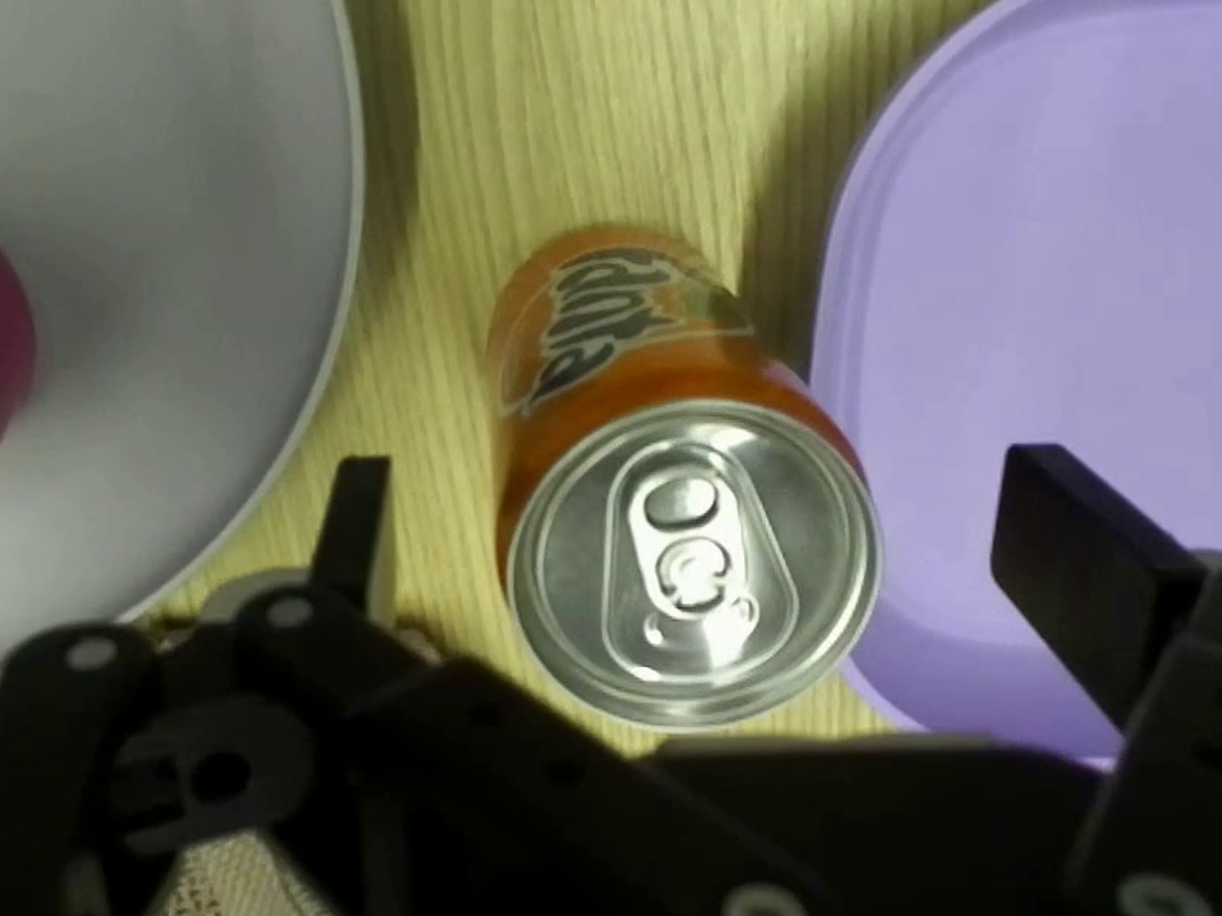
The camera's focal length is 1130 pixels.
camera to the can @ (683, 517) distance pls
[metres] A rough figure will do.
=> 0.16 metres
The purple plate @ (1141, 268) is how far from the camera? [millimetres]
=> 250 millimetres
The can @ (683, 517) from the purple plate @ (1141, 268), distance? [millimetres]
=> 156 millimetres
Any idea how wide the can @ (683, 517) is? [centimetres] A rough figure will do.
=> 5 centimetres
